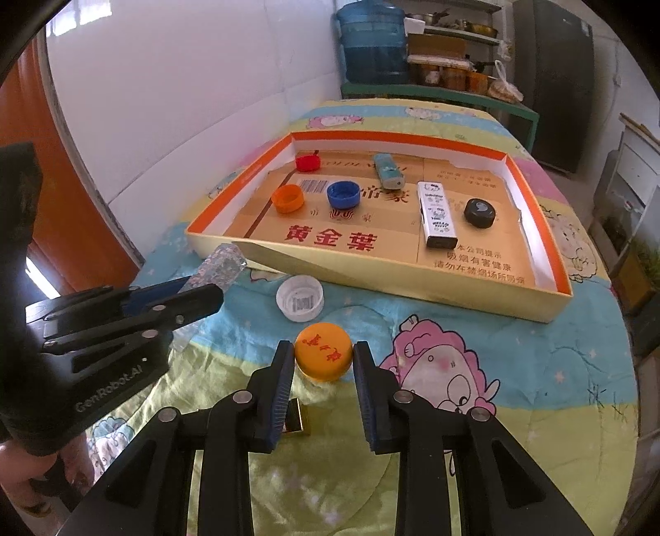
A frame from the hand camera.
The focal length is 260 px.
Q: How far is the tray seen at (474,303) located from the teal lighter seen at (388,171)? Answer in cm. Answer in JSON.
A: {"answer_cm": 15.6}
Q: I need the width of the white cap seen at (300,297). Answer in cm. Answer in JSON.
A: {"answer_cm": 3.1}
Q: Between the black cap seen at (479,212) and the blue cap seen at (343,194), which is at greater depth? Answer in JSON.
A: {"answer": "blue cap"}
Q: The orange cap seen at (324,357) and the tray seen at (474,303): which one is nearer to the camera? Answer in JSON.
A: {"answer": "orange cap"}
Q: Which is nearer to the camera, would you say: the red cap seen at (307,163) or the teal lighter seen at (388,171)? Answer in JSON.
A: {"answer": "teal lighter"}
